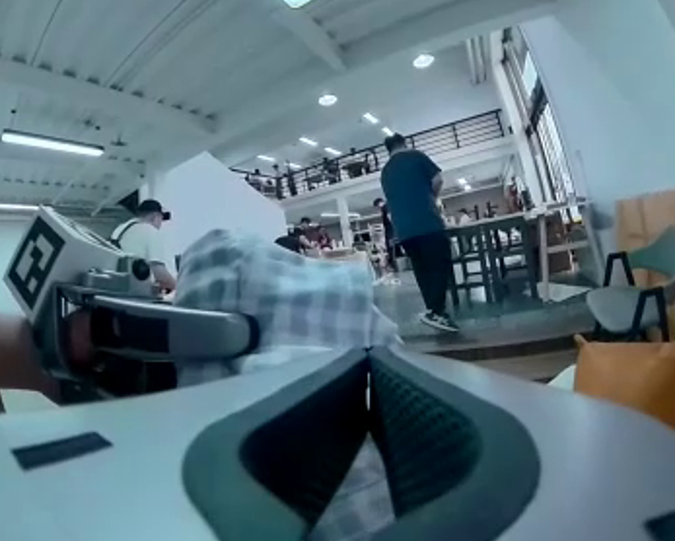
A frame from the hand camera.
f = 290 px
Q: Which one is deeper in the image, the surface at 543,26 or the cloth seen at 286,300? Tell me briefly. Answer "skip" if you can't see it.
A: the surface at 543,26
